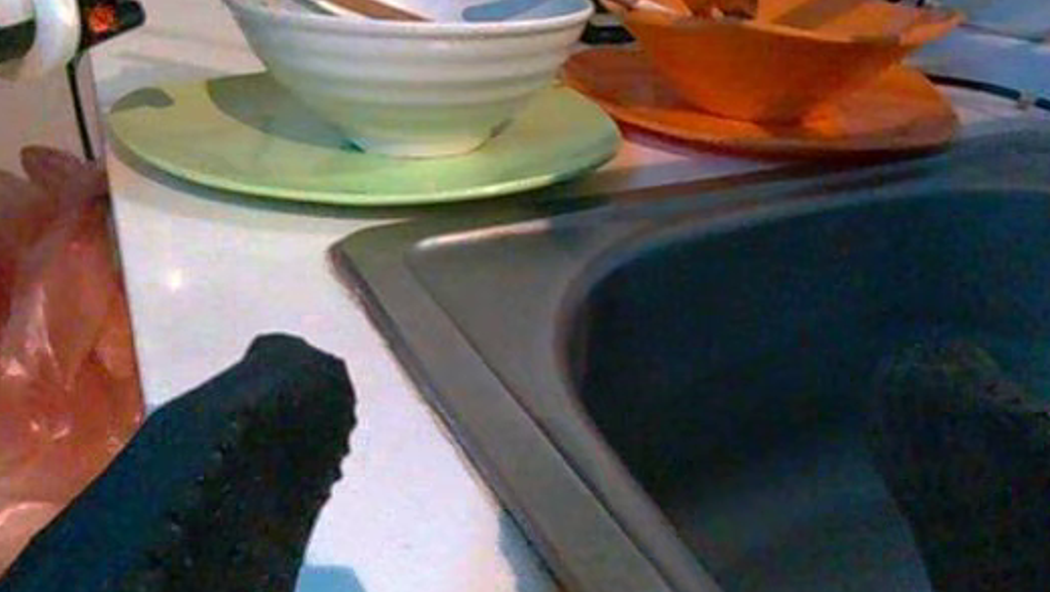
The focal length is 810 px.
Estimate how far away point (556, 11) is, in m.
0.403
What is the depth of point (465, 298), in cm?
26.9
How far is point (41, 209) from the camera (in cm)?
54.7
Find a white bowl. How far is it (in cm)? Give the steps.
Position in the image: (408, 87)
Opposite edges: (258, 56), (556, 71)
Span in the image = sqrt((556 - 258)^2 + (71 - 56)^2) = 298 px
Actual span ≈ 12.6 cm
Depth = focal length * actual span / span in the image = 810 * 12.6 / 298 = 34.2 cm
